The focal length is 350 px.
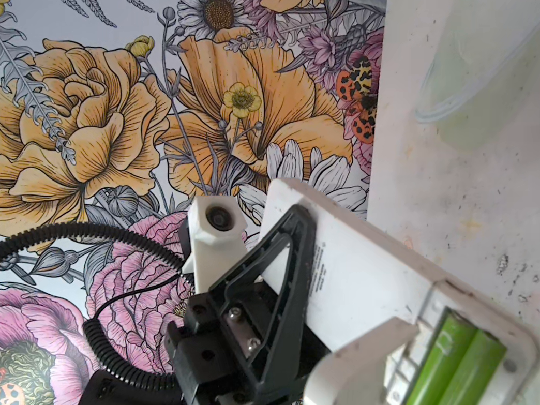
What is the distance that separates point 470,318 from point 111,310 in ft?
2.15

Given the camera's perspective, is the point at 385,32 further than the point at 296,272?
Yes

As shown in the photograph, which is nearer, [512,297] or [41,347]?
[512,297]

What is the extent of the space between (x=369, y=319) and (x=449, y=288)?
0.117ft

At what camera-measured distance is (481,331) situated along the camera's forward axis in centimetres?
9.7

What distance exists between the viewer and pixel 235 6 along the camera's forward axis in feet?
2.22

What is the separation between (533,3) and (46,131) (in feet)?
2.29

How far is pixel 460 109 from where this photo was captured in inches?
14.37

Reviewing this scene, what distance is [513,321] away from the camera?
95 millimetres

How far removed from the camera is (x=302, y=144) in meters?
0.67

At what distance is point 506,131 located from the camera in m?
0.29

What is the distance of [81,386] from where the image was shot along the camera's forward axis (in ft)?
2.11

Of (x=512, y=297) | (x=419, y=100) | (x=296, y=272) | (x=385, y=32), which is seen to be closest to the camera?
(x=296, y=272)

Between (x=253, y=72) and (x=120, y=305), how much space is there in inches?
18.08

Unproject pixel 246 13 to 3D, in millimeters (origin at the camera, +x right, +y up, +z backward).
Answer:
(-34, 316, -676)

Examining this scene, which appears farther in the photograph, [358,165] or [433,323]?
[358,165]

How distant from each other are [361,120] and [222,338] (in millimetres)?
577

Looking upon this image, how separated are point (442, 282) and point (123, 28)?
2.290 feet

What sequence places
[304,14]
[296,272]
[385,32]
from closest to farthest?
[296,272] → [385,32] → [304,14]

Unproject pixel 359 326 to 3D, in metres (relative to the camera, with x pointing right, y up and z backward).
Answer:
(0.038, -0.048, -0.136)

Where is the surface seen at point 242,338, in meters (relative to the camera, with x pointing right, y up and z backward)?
(-0.013, -0.066, -0.176)

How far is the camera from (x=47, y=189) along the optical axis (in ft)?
2.13

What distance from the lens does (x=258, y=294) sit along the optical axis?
189 millimetres
